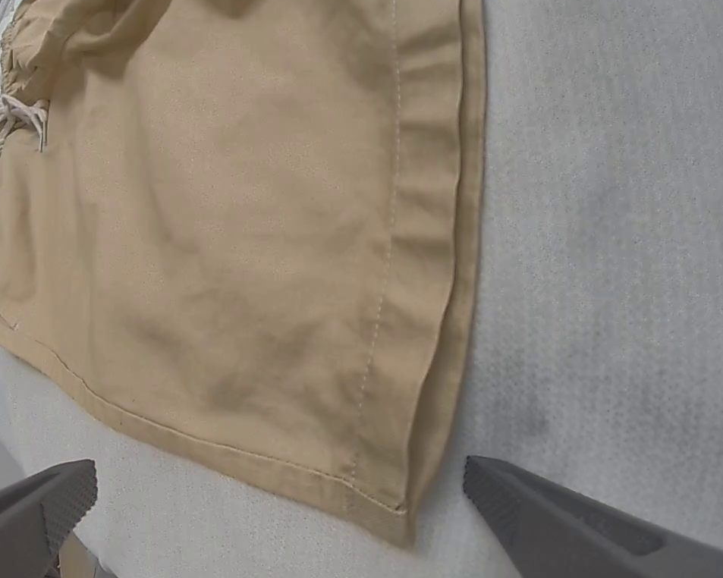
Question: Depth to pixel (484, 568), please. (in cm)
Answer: Around 8.7 cm.

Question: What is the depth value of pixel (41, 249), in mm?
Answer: Around 238 mm.

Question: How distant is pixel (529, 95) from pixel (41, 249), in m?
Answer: Around 0.325 m.

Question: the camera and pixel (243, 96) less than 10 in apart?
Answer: Yes.

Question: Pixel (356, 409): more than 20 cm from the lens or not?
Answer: No.

